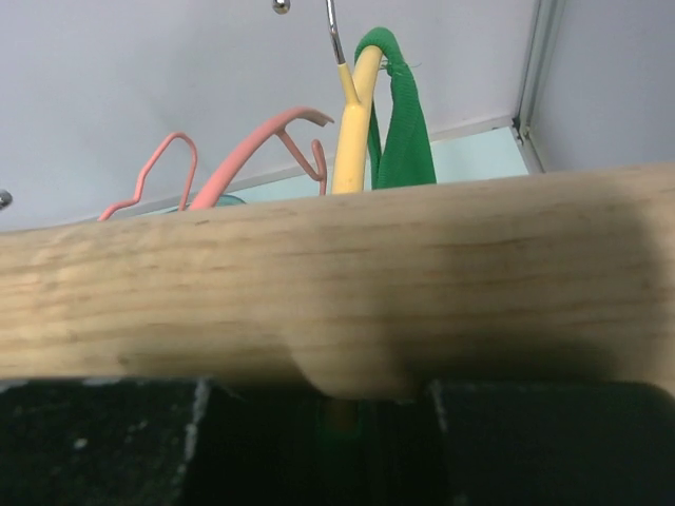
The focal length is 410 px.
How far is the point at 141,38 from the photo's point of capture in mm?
579

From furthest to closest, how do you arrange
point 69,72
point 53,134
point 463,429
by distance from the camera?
point 53,134 > point 69,72 > point 463,429

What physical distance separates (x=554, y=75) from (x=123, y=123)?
2.348ft

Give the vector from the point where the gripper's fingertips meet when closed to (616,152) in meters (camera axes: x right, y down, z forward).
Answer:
(0.351, -0.149, 0.371)

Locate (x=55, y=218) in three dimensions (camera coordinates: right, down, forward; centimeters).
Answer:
(-63.4, -8.2, 90.1)

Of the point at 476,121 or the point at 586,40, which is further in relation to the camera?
the point at 476,121

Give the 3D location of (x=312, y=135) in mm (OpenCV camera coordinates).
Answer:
(-55, -224, 770)

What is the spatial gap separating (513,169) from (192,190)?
628mm

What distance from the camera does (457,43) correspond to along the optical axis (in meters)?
0.644

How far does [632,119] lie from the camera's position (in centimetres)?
47.7

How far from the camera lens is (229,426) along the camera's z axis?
0.037m

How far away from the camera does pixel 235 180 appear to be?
2.767ft

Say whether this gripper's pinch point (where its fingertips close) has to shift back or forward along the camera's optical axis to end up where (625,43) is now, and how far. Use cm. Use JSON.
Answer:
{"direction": "forward", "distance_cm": 31.6}

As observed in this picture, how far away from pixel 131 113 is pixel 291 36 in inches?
11.95

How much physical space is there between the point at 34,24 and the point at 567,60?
74.7 centimetres

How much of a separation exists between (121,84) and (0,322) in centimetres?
70.2

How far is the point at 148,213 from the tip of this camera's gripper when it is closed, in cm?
84.5

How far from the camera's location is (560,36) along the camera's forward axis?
0.608 metres

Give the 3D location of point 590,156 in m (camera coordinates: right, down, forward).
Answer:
(0.355, -0.142, 0.585)

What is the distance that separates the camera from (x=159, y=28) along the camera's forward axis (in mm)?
570

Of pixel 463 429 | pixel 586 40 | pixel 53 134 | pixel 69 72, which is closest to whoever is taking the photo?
pixel 463 429

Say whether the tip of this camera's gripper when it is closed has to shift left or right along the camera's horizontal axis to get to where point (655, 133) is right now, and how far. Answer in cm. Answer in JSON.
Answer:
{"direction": "right", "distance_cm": 34.1}

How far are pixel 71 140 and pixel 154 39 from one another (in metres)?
0.274

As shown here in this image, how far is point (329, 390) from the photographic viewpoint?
6.1 cm

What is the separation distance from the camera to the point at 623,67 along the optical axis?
477 mm

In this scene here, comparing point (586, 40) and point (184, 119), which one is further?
point (184, 119)

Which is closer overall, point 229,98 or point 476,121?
point 229,98
